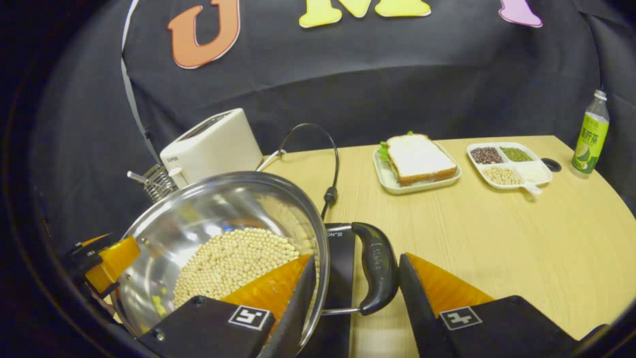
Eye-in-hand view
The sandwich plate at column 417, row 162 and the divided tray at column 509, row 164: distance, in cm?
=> My estimate is 19.4 centimeters.
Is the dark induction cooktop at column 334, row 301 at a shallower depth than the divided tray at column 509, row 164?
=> Yes
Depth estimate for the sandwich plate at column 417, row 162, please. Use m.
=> Its depth is about 0.351 meters.
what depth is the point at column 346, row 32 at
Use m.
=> Roughly 0.446 meters from the viewpoint.
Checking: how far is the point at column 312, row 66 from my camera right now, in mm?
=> About 514 millimeters from the camera.
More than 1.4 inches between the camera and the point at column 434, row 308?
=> Yes
